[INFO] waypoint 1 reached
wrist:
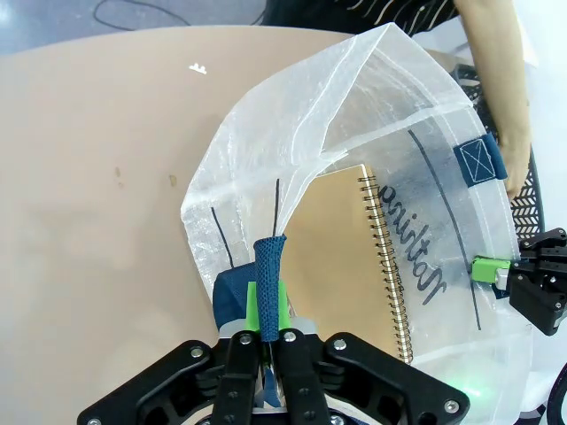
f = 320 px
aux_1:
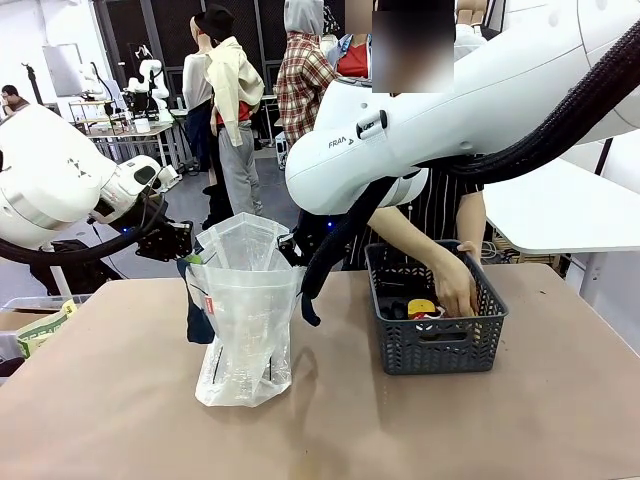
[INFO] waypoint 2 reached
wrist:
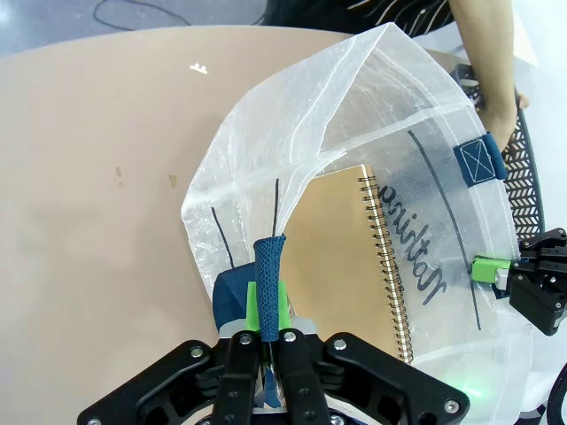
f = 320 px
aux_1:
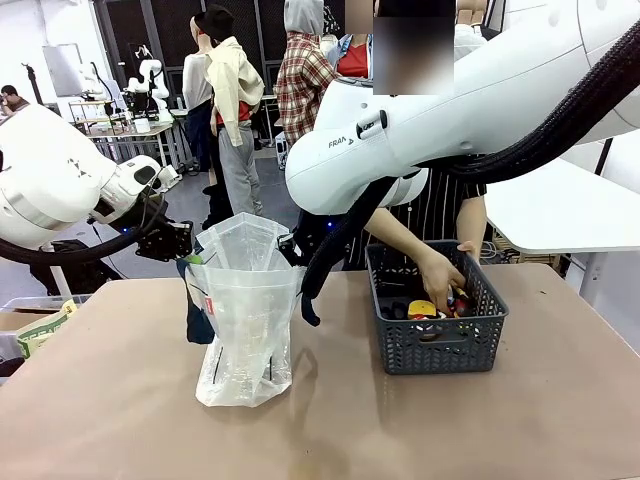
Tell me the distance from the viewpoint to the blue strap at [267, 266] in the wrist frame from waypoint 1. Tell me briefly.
It's about 11.8 cm away.
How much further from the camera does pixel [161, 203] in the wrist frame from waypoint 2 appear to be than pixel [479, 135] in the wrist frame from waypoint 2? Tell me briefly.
Approximately 9.8 cm.
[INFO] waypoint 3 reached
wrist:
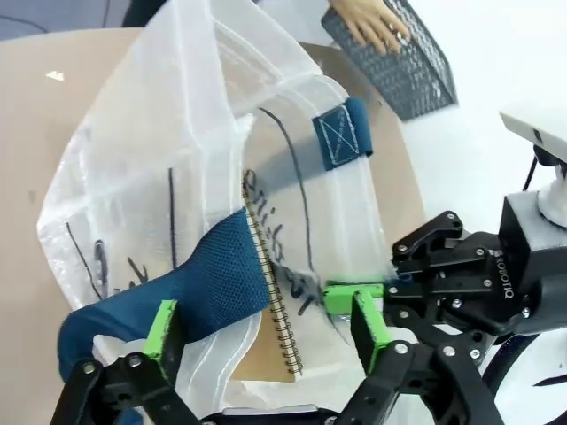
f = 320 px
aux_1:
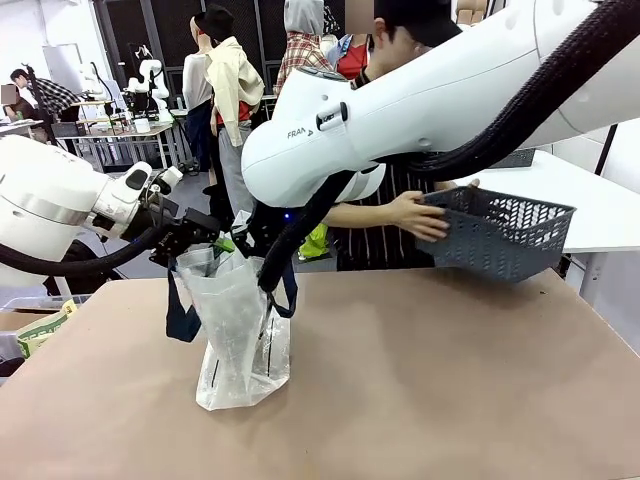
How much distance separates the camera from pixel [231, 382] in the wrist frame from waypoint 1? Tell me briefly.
8.4 cm.
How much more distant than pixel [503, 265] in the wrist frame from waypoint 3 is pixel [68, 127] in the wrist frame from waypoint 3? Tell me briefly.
Pixel [68, 127] in the wrist frame from waypoint 3 sits 12.8 cm further back.
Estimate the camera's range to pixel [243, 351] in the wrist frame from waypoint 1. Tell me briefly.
10.1 cm, roughly.
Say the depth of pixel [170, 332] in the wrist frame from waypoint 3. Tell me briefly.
Estimated at 11.1 cm.
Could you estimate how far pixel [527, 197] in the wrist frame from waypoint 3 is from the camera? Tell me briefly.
Somewhere near 14.2 cm.
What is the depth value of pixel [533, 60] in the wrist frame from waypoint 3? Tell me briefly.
That's 61.4 cm.
